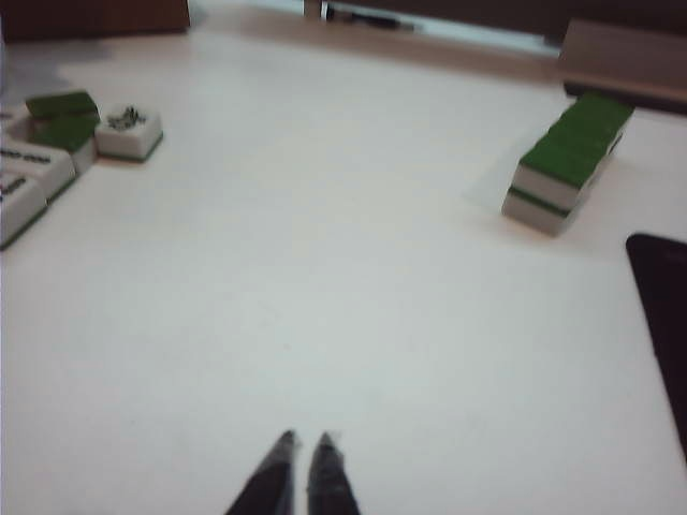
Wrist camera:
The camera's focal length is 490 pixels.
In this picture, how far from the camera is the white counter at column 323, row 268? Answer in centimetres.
around 29.4 centimetres

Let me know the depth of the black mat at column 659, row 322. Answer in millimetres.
around 285 millimetres

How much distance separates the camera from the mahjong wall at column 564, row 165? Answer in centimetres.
around 32.8 centimetres

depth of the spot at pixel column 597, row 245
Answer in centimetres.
around 34.1 centimetres

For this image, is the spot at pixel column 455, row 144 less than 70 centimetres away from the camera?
yes

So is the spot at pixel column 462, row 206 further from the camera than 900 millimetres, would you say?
no

